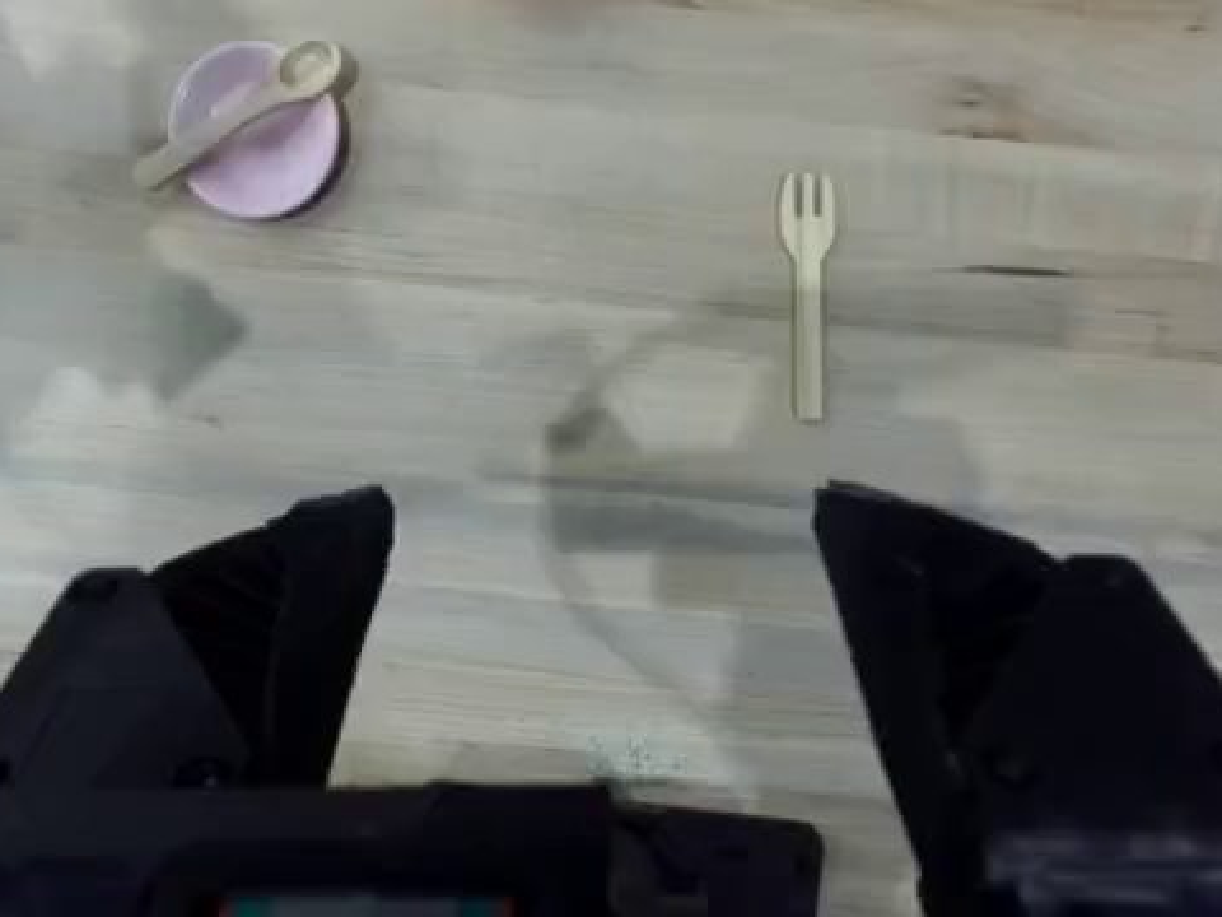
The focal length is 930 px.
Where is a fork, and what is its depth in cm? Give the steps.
Pixel: (808, 286)
Opposite edges: (807, 174), (807, 421)
Span in the image = 421 − 174 = 247 px
Real span ≈ 11.4 cm
Depth = focal length × real span ÷ span in the image = 930 × 11.4 ÷ 247 = 42.9 cm
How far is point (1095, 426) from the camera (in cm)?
43.6
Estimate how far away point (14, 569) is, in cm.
46.3
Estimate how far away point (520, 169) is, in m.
0.434
